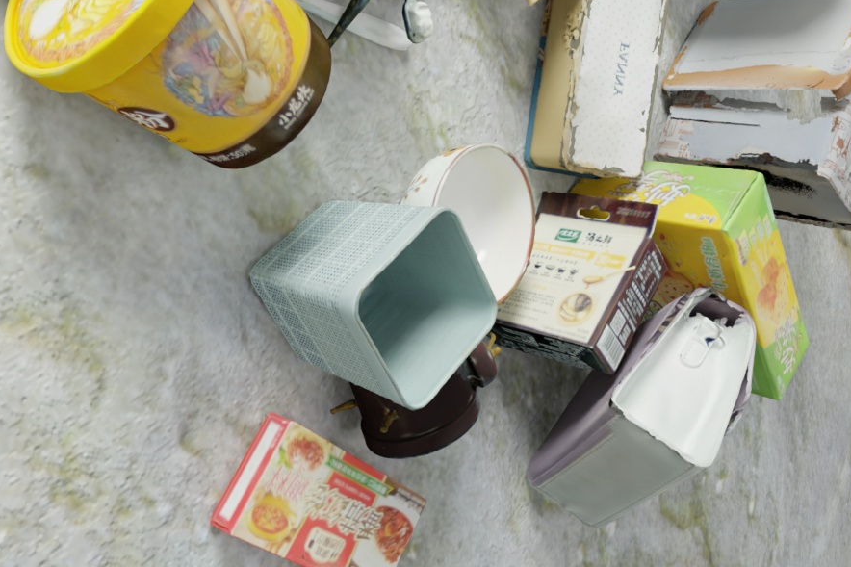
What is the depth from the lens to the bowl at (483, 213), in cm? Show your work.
Opposite edges: (426, 161), (527, 266)
Physical size parallel to the image plane ≈ 10.0 cm
Apparent size = sqrt((527 - 426)^2 + (266 - 161)^2) = 146 px
Focal length ≈ 880 px
Distance from the camera = focal length * physical size / apparent size = 880 * 10.0 / 146 = 60.3 cm
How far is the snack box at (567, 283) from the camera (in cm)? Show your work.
Opposite edges: (617, 199), (556, 361)
Physical size parallel to the image plane ≈ 13.4 cm
Apparent size = sqrt((617 - 556)^2 + (361 - 199)^2) = 173 px
Distance from the camera = focal length * physical size / apparent size = 880 * 13.4 / 173 = 68.2 cm
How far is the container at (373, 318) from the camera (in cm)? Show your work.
Opposite edges: (308, 215), (460, 367)
Physical size parallel to the image plane ≈ 12.9 cm
Apparent size = sqrt((460 - 308)^2 + (367 - 215)^2) = 215 px
Distance from the camera = focal length * physical size / apparent size = 880 * 12.9 / 215 = 52.8 cm
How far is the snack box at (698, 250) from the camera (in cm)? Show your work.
Opposite edges: (615, 177), (779, 399)
Physical size parallel to the image plane ≈ 24.1 cm
Apparent size = sqrt((779 - 615)^2 + (399 - 177)^2) = 276 px
Distance from the camera = focal length * physical size / apparent size = 880 * 24.1 / 276 = 76.8 cm
